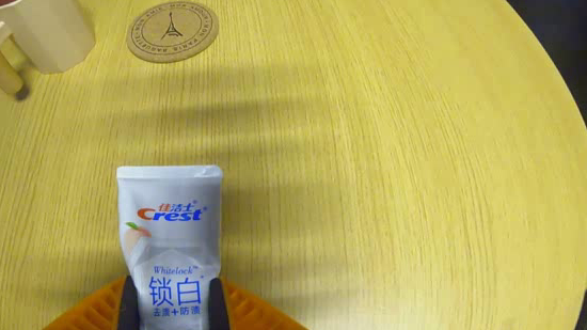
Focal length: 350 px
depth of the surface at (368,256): 20.7cm.
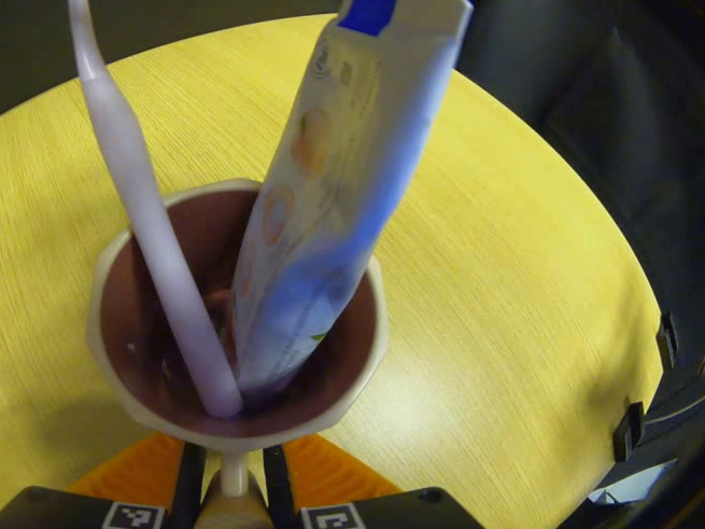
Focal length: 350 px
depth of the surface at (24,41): 12.1cm.
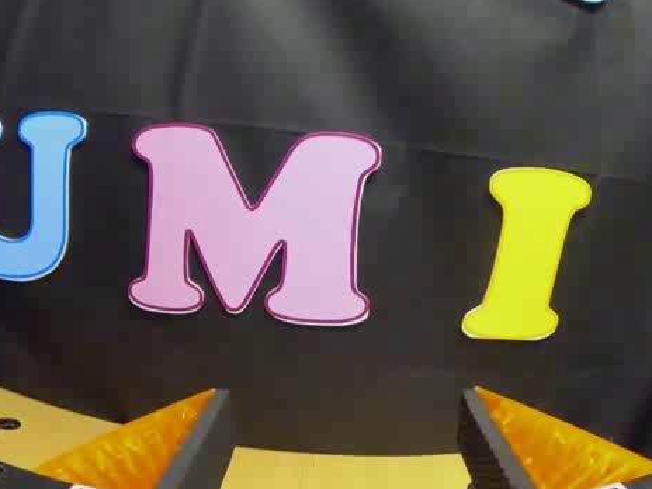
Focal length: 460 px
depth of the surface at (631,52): 58.4cm.
